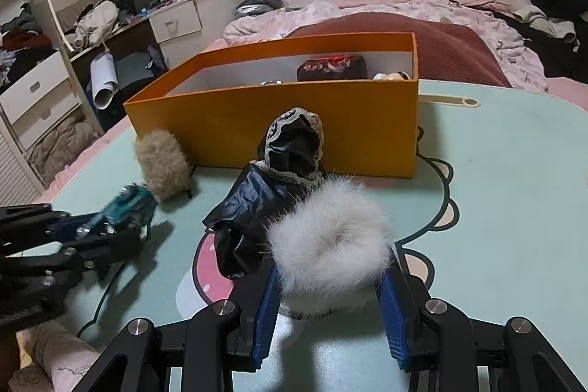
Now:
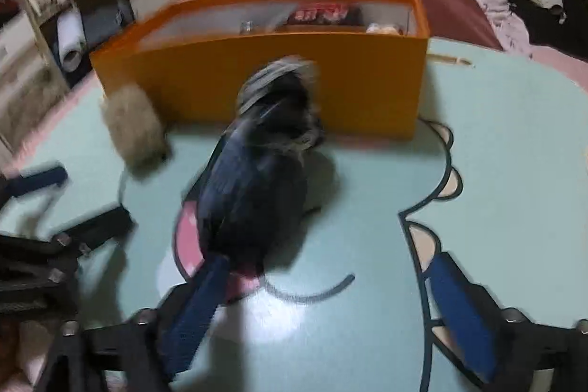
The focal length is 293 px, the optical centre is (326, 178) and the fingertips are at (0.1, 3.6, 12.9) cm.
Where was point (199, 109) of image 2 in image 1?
[221, 150]
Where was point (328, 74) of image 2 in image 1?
[330, 119]
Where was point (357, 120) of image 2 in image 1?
[361, 160]
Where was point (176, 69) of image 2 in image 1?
[202, 115]
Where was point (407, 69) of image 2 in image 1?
[403, 112]
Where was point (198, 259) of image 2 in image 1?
[216, 280]
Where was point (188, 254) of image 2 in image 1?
[207, 276]
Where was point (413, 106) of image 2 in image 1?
[412, 146]
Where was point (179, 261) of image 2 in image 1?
[198, 282]
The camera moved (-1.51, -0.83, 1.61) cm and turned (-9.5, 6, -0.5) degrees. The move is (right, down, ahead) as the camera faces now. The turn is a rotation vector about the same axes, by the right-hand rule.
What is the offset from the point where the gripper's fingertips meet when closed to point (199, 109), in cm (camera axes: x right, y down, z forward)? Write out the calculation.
In image 1: (221, 150)
Lens distortion: too large to triangulate
Depth by eye: about 17.8 cm
Right of the camera: about -8.4 cm
Down from the camera: about -4.6 cm
Offset = (right, down, depth) - fingertips = (-8.4, -4.6, 17.8) - (0.1, 3.6, 12.9) = (-8.5, -8.2, 4.9) cm
Is that point where the fingertips would close? no
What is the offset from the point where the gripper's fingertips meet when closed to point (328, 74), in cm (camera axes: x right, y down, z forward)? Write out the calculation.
In image 1: (330, 119)
Lens distortion: small
Corrected for the turn = (330, 119) rotated by (9.5, -6, 0.5) degrees = (299, 66)
Disparity in x = 299 - 328 = -29 px
Pixels from centre = 299 - 326 = -27 px
Depth = (focal length * move right - pixels from centre * move ahead) / disparity = (293 * (-1.51) - (-27) * 1.61) / (-29) = (-442.43 - (-43.47)) / (-29) = -398.96 / (-29) = 13.8 cm
Right of the camera: about 0.1 cm
Down from the camera: about -5.1 cm
Offset = (right, down, depth) - fingertips = (0.1, -5.1, 13.8) - (0.1, 3.6, 12.9) = (0.0, -8.7, 0.9) cm
Is that point where the fingertips would close? no
